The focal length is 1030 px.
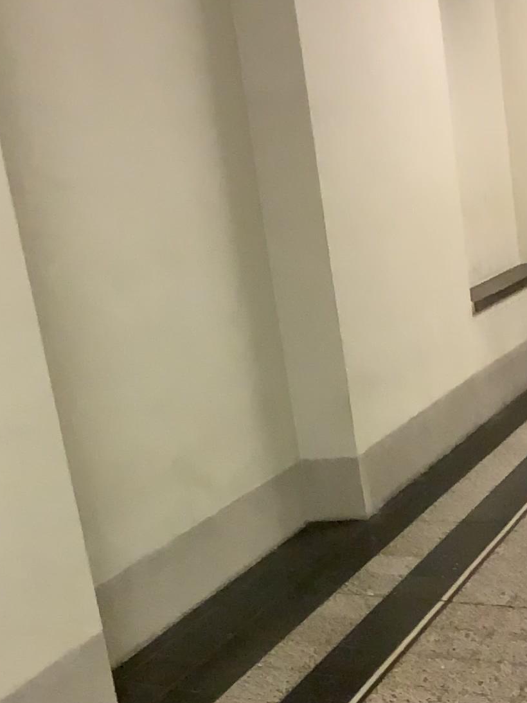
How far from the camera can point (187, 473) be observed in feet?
12.8

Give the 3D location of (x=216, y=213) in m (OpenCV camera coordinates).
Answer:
(-0.19, -0.56, 4.21)

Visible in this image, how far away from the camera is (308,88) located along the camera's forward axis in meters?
4.36

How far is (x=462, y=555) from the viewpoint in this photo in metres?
3.97

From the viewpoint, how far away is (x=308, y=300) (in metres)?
4.49

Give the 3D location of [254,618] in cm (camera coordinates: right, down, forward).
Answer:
(-3, 97, 366)

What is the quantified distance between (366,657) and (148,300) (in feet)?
4.85

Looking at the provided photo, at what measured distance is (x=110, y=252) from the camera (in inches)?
141

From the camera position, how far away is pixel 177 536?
3824mm

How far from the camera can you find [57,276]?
3.33 m

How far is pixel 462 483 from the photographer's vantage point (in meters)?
4.87

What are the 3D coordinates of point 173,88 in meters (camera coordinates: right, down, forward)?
(-0.35, -1.00, 3.99)

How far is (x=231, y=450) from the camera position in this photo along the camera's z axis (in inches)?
165
